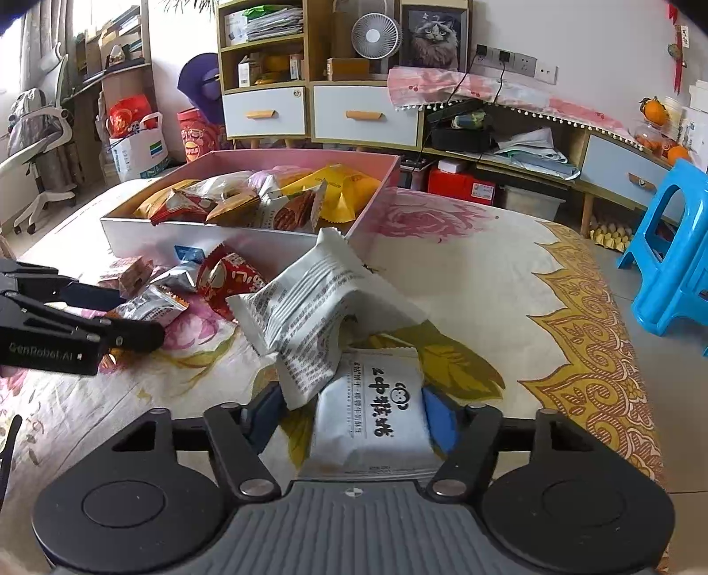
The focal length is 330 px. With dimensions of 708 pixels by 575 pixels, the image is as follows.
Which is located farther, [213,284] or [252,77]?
[252,77]

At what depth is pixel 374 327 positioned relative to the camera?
0.485 feet

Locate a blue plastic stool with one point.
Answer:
(672, 256)

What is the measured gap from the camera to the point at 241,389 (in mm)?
166

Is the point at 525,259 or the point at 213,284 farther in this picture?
the point at 525,259

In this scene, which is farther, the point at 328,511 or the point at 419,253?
the point at 419,253

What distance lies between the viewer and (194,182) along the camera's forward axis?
0.297m

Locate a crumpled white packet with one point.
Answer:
[309, 304]

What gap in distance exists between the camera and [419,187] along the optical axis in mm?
1073

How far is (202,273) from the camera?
18.5 cm

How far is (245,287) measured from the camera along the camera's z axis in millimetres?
191

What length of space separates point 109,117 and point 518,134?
6.374 ft

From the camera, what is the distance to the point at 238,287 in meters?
0.190

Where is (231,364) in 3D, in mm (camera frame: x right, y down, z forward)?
(-71, 30, 177)

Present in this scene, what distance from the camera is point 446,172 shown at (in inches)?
39.38

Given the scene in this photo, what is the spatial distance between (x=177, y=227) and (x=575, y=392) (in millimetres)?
290

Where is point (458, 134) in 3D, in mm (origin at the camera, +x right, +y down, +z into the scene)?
(321, -557, 884)

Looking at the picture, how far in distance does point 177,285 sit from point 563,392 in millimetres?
264

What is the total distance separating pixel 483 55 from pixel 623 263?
89.0cm
